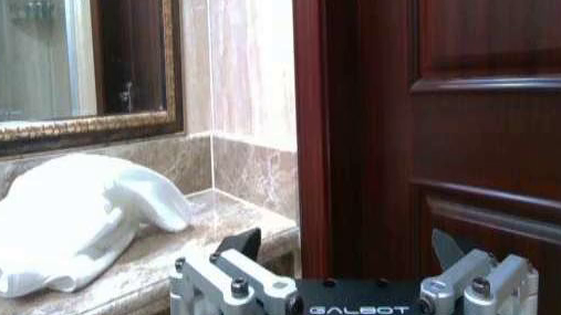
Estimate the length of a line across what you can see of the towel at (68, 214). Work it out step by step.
Actual size ≈ 21.3 cm
Edges: (40, 165), (102, 273)
Size in pixels = √((102 − 40)² + (273 − 165)²) = 125 px
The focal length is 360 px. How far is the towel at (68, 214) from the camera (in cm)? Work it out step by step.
Depth = focal length × actual size ÷ size in pixels = 360 × 21.3 ÷ 125 = 61.3 cm
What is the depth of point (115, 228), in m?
0.611
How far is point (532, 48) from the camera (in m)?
0.526
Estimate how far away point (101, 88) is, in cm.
172.3
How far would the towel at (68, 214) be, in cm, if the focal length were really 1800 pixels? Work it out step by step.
Depth = focal length × actual size ÷ size in pixels = 1800 × 21.3 ÷ 125 = 306.7 cm
